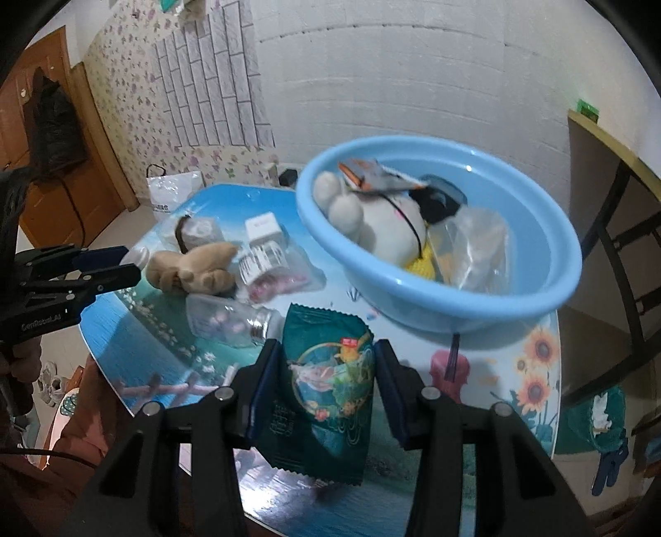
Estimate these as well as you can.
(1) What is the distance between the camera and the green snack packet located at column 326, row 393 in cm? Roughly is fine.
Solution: 10 centimetres
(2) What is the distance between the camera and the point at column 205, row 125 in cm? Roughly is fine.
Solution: 83 centimetres
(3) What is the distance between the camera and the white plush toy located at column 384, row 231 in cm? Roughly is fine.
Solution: 17 centimetres
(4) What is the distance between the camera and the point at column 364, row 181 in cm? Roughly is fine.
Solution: 16 centimetres
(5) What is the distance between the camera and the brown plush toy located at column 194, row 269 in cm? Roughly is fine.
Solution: 21 centimetres
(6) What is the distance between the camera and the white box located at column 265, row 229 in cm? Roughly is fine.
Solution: 27 centimetres
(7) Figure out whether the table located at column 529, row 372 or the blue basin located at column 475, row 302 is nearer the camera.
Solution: The blue basin
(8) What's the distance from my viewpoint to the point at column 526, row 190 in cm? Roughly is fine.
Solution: 20 centimetres
